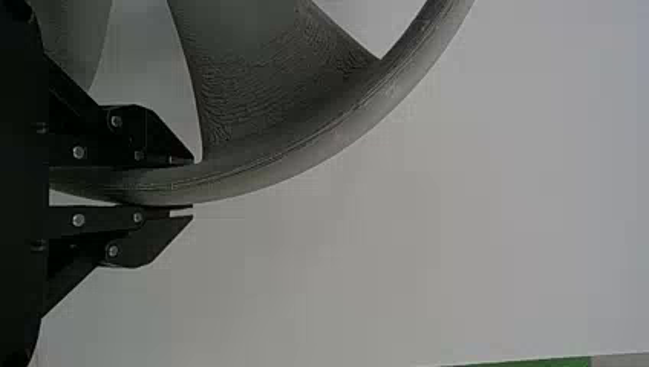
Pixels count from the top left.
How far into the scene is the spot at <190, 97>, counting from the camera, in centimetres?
25.3 centimetres
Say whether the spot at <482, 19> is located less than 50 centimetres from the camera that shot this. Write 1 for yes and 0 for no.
1
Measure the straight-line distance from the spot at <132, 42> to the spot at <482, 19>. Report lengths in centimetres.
26.4 centimetres
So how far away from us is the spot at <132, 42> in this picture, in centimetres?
25.3 centimetres
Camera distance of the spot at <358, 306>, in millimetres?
251 millimetres
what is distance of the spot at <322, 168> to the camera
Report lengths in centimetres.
25.0 centimetres
